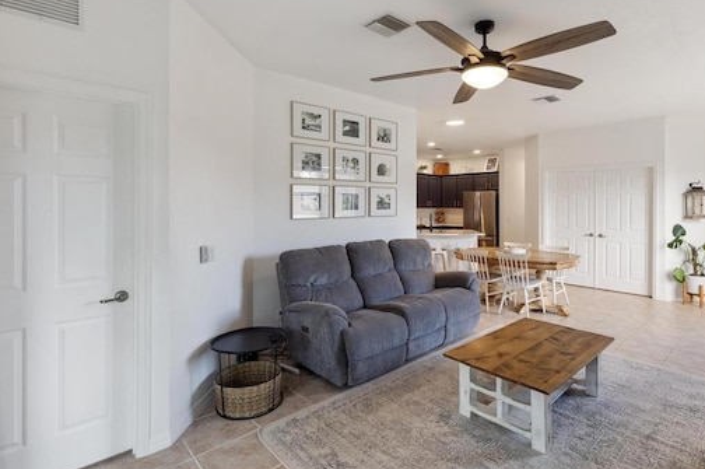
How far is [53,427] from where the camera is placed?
2107mm

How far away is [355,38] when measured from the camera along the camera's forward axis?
278 centimetres

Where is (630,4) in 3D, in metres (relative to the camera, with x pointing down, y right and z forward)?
(-1.43, 1.73, 2.11)

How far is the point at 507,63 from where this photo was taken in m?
2.28

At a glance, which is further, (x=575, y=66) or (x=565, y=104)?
(x=565, y=104)

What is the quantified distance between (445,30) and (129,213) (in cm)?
198

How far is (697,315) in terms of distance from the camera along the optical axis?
4.22m

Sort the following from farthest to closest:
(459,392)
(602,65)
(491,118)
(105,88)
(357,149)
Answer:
(491,118), (357,149), (602,65), (459,392), (105,88)

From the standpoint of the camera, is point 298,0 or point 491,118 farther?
point 491,118

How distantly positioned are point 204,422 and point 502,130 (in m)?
5.53

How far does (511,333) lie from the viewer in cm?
269

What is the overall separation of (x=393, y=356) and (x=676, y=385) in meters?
2.11

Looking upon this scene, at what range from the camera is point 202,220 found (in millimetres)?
2680

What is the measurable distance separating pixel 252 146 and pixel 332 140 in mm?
897

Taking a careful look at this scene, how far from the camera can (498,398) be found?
2242 millimetres

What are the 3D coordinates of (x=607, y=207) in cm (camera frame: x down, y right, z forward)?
(-41, 396, 546)

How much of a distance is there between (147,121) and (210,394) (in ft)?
6.12

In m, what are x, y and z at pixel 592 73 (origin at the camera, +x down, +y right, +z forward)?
(-1.51, 2.26, 3.26)

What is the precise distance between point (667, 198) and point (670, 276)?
1086 mm

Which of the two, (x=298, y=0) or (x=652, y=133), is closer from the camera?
(x=298, y=0)

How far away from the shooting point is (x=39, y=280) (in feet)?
6.63

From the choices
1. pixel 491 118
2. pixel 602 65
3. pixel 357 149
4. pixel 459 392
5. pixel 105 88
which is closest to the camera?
pixel 105 88

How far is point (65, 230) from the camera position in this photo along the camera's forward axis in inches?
81.7
